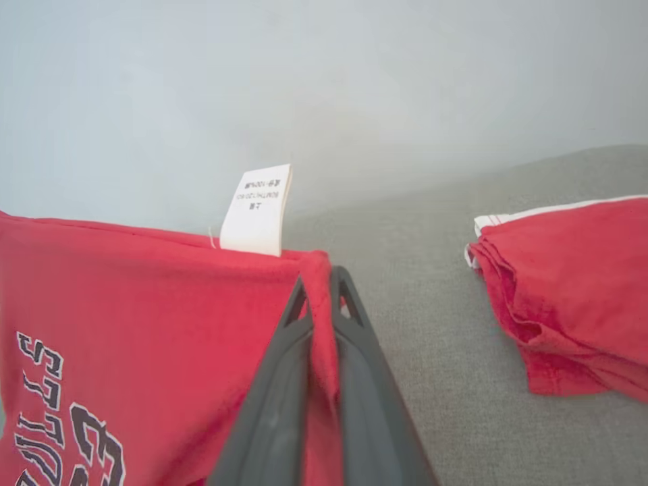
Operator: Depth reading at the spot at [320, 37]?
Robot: 44.3 centimeters.
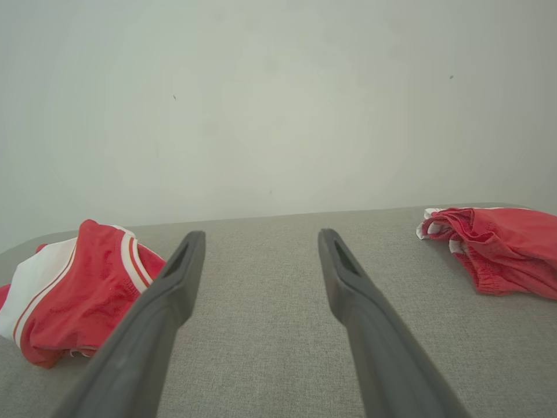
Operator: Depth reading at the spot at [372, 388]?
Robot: 6.1 centimeters.
